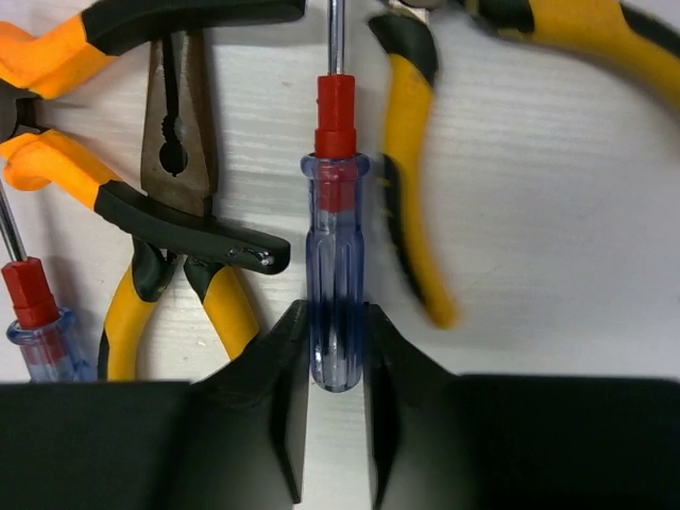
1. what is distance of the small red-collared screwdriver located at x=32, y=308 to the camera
14.5 centimeters
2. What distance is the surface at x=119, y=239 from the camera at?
14.7 centimeters
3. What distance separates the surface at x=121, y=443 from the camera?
3.1 centimeters
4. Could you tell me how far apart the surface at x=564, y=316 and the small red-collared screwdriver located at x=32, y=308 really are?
18.6 centimeters
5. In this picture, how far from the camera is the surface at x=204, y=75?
12.5 centimeters
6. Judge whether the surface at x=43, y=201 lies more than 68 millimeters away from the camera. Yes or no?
Yes
